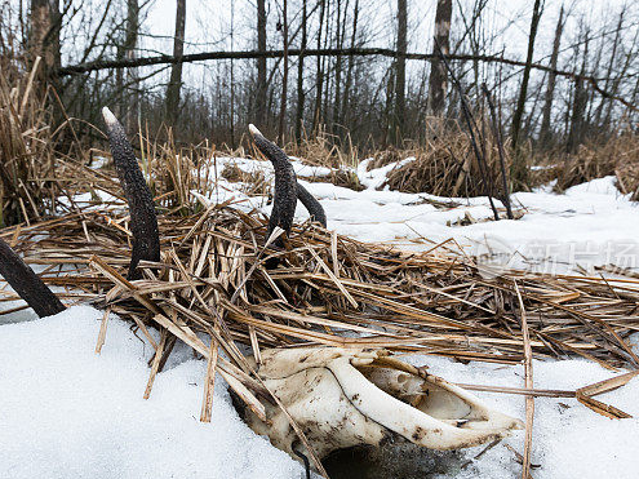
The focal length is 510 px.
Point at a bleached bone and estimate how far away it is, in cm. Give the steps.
Location: (368, 402)
Edge pixels: (267, 386), (520, 422)
Size in the image = √((520 − 267)² + (422 − 386)²) = 256 px
Physical size ≈ 30.5 cm
Distance = focal length × physical size / size in the image = 510 × 30.5 / 256 = 60.8 cm
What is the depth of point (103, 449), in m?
0.577
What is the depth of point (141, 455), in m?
0.578
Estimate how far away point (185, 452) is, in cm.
58.8
